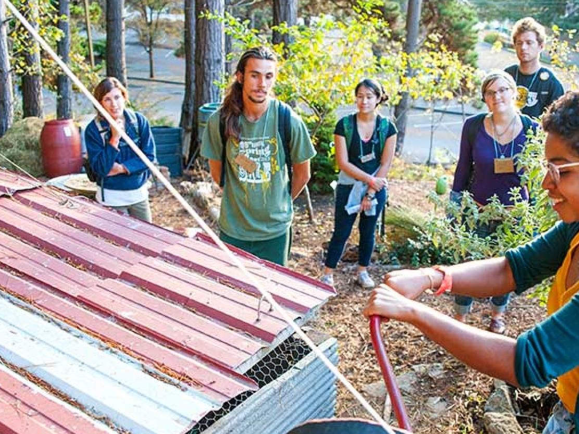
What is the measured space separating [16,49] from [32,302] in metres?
10.4

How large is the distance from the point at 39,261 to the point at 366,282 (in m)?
3.43

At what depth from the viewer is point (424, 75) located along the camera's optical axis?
8.83 meters

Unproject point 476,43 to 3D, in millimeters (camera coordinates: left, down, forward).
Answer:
(-6357, -5911, 22410)

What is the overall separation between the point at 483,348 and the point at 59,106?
14175mm

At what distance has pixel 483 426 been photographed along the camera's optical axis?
12.8 feet

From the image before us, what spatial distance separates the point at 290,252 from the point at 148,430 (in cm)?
520

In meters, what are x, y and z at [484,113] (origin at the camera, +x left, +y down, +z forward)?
(-1.48, -0.78, 4.98)

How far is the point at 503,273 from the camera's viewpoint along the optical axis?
7.58 ft

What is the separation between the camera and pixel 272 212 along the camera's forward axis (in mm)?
4319

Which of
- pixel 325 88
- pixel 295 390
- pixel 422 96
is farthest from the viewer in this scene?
pixel 422 96

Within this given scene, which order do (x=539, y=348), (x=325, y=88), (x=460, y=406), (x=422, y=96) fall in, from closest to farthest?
(x=539, y=348)
(x=460, y=406)
(x=325, y=88)
(x=422, y=96)

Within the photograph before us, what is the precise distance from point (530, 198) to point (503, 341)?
298 centimetres

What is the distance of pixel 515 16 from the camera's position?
33.2 metres

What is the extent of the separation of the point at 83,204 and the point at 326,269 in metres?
2.69

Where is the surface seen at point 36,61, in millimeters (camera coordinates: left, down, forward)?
(4588, -2825, 12445)

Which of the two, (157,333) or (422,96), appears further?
(422,96)

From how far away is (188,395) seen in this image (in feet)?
7.83

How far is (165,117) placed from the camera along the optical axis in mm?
14006

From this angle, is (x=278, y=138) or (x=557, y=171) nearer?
(x=557, y=171)

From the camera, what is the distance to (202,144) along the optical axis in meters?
4.38

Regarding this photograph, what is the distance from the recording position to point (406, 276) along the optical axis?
7.31 feet

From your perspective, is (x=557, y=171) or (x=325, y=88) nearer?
(x=557, y=171)
